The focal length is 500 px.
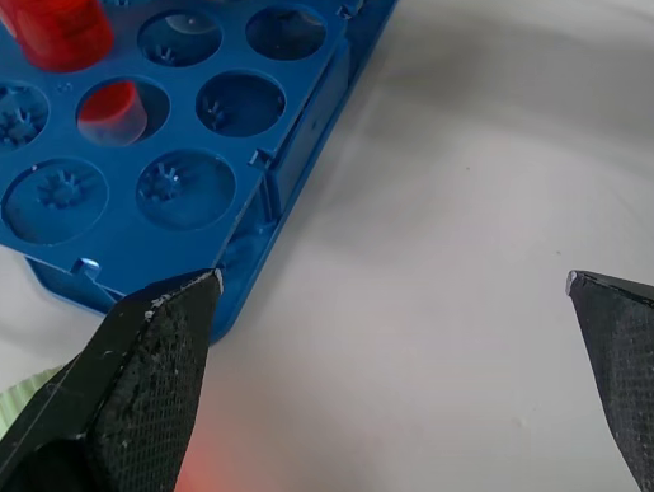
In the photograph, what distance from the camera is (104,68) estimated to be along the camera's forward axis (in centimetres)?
16.3

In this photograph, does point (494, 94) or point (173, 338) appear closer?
point (173, 338)

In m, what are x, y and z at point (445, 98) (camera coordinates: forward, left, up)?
(0.222, -0.053, 0.066)

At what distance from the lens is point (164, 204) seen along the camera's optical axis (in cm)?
17.5

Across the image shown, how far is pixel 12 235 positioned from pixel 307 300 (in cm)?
9.2

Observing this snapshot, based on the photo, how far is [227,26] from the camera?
173 mm

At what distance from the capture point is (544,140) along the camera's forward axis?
213mm

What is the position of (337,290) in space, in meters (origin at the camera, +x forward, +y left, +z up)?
(0.183, -0.004, -0.016)

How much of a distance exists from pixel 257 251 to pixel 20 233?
0.238 feet

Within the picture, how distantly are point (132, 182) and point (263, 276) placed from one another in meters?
0.06

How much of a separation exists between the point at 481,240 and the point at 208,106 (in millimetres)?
112

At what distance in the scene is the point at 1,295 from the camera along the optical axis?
18.0cm

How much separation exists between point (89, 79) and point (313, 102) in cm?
7.1

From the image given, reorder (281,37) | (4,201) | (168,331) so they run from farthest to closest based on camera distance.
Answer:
1. (281,37)
2. (4,201)
3. (168,331)

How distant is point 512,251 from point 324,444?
99 millimetres

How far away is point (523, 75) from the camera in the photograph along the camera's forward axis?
0.23 meters

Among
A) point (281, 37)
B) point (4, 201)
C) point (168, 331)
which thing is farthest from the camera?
point (281, 37)

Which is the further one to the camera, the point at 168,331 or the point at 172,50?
the point at 172,50

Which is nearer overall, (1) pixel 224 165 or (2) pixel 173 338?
(2) pixel 173 338

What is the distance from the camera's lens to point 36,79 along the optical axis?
16.1cm

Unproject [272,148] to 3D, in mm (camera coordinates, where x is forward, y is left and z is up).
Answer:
(153, 16, 30)

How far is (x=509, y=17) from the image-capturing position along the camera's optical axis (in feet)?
0.81

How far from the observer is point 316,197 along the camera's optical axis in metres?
0.20
